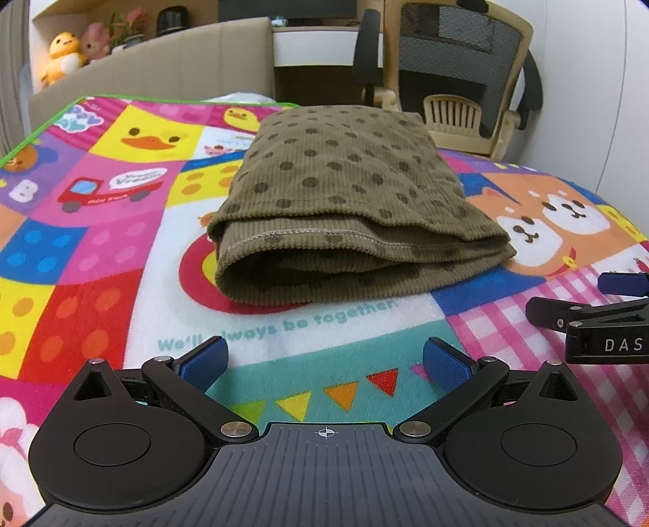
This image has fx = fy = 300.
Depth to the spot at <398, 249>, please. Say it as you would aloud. one hundred eighty-two millimetres
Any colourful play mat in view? yep
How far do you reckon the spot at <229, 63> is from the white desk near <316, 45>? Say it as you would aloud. three hundred thirty-nine millimetres
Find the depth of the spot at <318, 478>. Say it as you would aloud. forty-five millimetres
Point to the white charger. not visible
